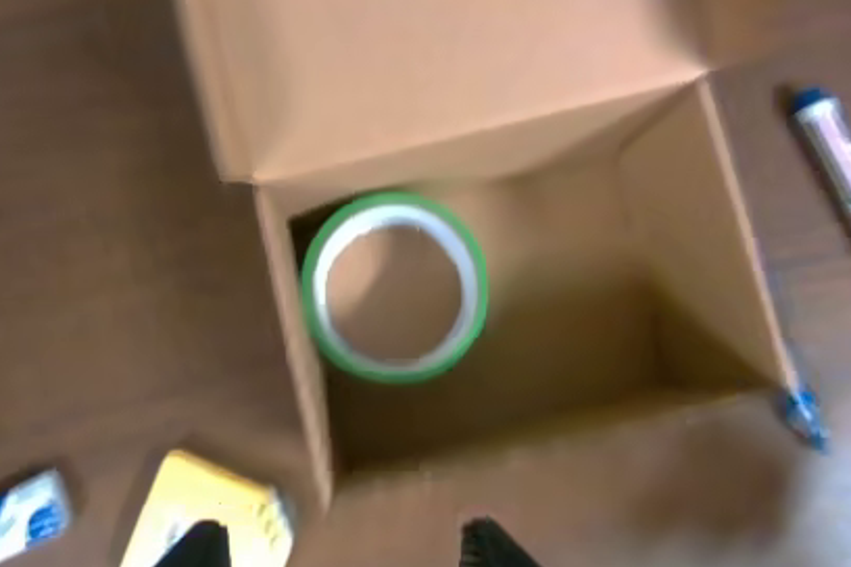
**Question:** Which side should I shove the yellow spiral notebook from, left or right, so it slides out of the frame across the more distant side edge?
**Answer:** left

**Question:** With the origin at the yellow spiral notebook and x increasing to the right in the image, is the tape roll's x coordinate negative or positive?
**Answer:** positive

